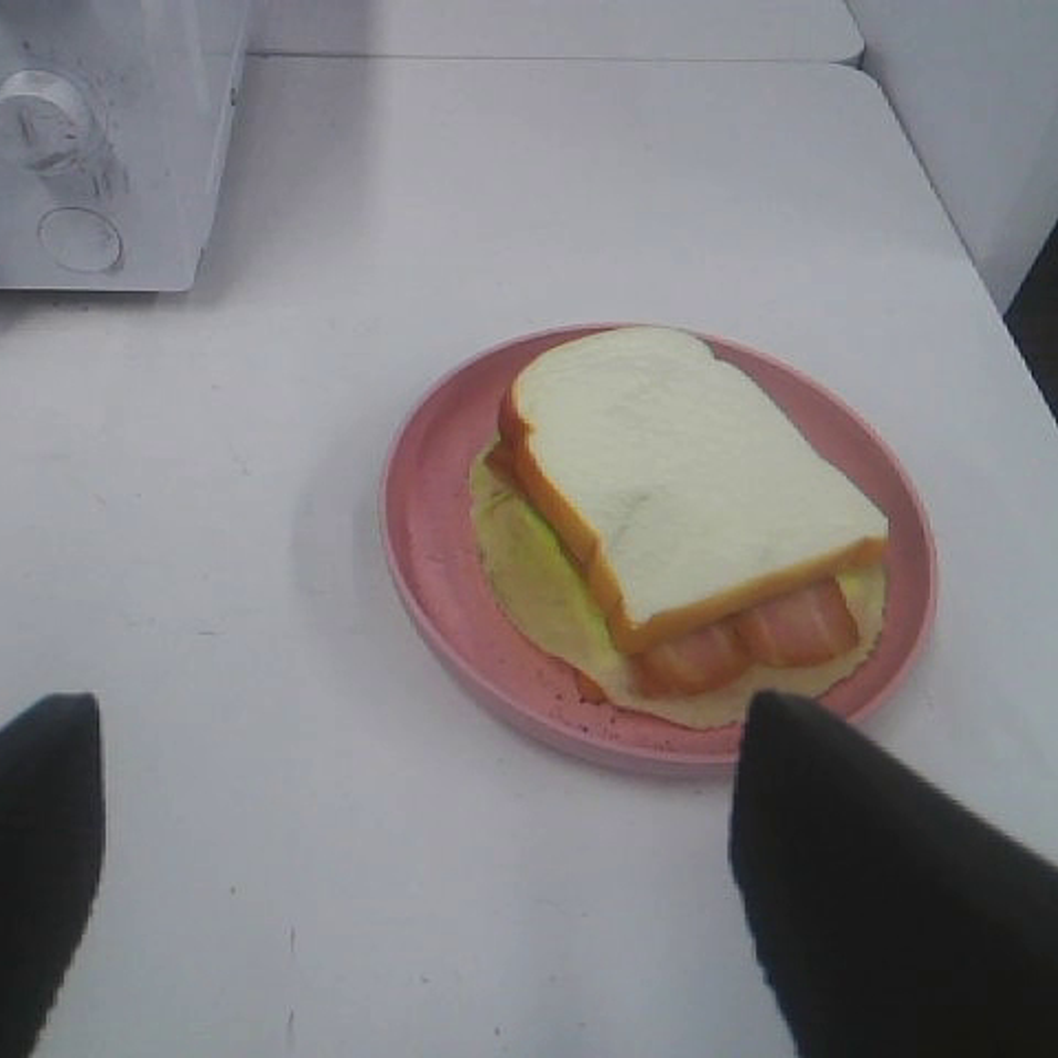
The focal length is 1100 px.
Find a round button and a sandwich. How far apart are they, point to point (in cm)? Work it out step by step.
Round button: pixel (78, 236), depth ~ 49.1 cm
Sandwich: pixel (671, 541), depth ~ 38.3 cm
Difference across the image ~ 27.2 cm
Depth difference = 49.1 - 38.3 = 10.8 cm
Total distance = sqrt(difference across the image**2 + depth difference**2) = sqrt(27.2**2 + 10.8**2) = 29.3 cm
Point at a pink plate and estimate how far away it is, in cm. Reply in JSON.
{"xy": [527, 688], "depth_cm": 39.5}
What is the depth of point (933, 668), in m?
0.414
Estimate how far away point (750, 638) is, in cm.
38.8
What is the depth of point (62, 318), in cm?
52.9
